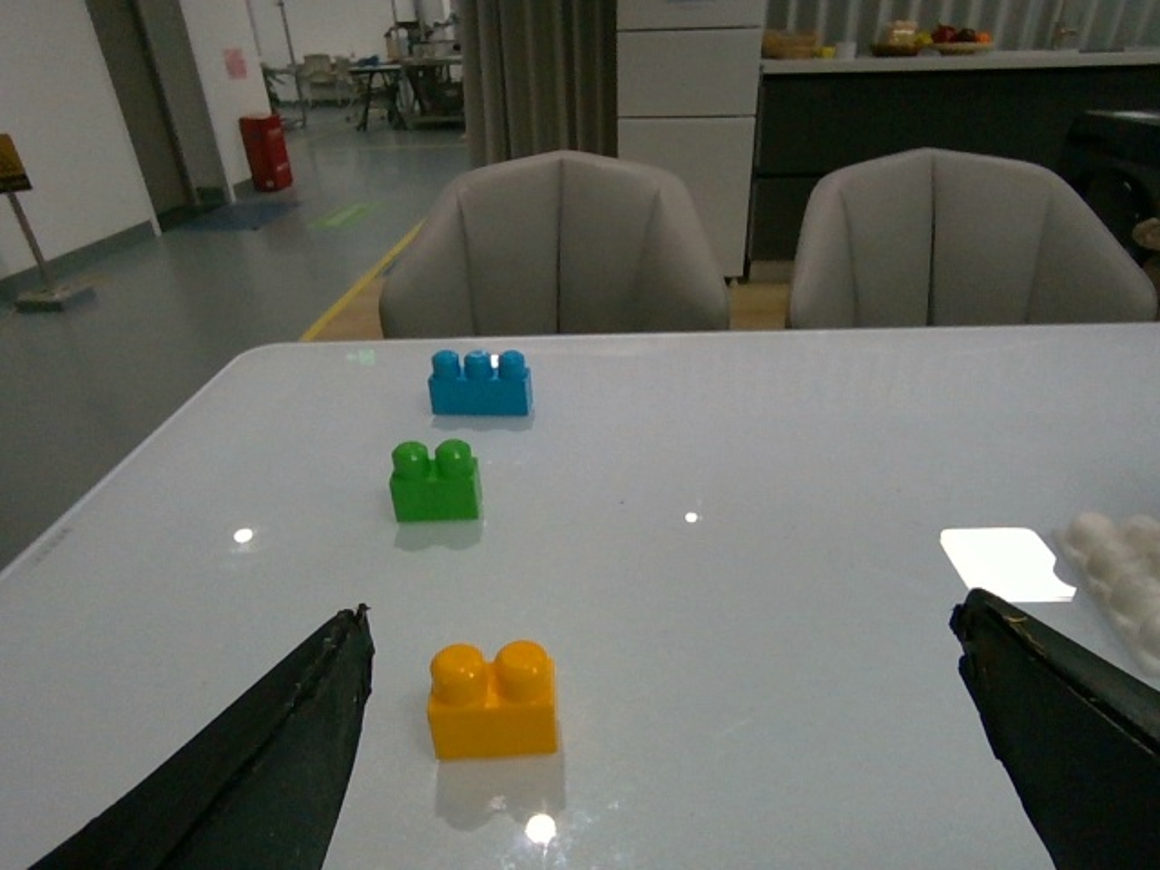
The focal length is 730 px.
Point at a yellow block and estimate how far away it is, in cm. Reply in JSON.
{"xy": [492, 696], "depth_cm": 35.7}
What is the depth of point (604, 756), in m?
0.37
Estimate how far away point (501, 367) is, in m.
0.68
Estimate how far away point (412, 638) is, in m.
0.45
